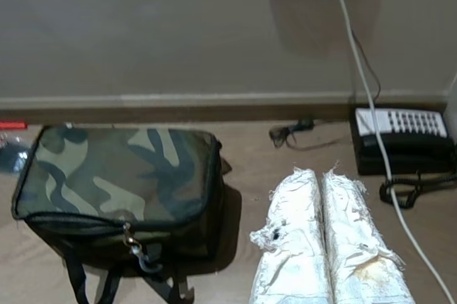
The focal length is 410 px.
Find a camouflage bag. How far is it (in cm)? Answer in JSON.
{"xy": [118, 194], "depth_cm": 65.8}
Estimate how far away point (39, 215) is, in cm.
63.7
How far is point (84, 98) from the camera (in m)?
0.92
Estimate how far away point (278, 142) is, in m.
0.94
